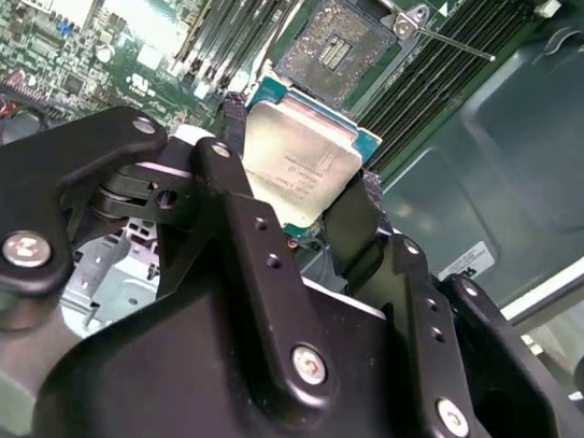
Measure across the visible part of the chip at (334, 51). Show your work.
Physical span ≈ 4.7 cm
Edges: (303, 30), (365, 73)
Span in pixels = √((365 - 303)² + (73 - 30)²) = 75 px
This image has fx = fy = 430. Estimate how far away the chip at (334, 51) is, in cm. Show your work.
Distance = focal length · physical span / span in pixels = 430 · 4.7 / 75 = 26.9 cm
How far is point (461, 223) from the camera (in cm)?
23.2
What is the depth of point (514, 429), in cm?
8.4
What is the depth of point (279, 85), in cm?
13.4
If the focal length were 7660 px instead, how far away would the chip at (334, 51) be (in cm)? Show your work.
Distance = focal length · physical span / span in pixels = 7660 · 4.7 / 75 = 480.0 cm
